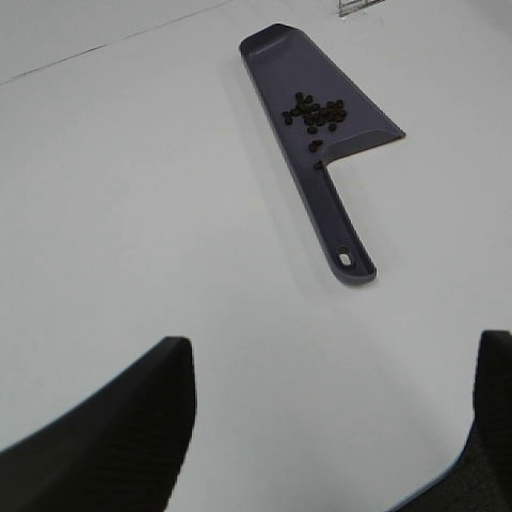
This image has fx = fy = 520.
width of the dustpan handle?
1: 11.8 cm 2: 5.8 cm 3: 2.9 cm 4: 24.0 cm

3

